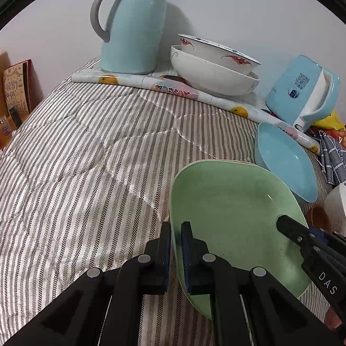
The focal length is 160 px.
The estimated depth of the green plate at <231, 213> from the camera is 6.1 inches.
Relative to the camera, the surface at <50, 102> sits at a depth of 8.1 inches.
The surface at <60, 261> and the surface at <281, 175> are 12.1 inches apart.
